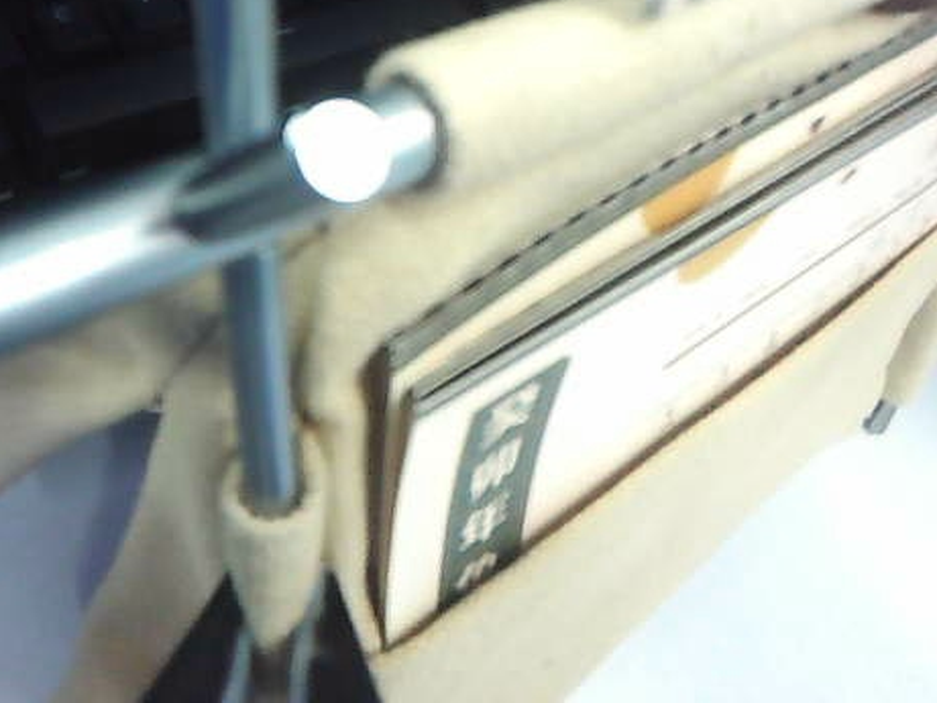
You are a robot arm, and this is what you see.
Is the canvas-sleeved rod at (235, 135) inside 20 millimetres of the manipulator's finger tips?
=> no
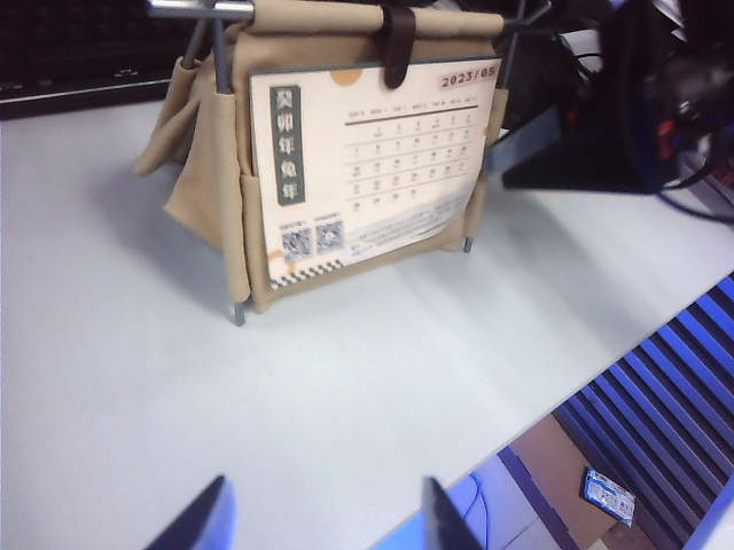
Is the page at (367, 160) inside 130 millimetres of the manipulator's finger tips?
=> no
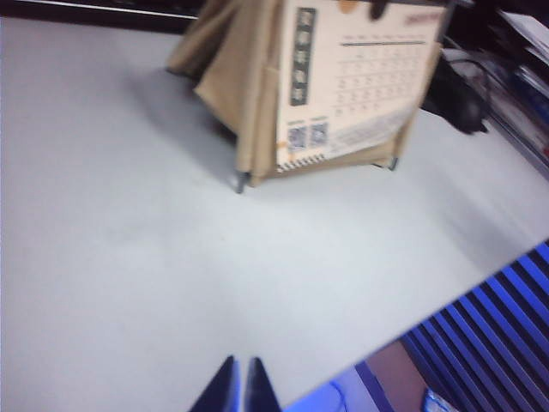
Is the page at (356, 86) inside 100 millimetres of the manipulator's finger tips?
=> no
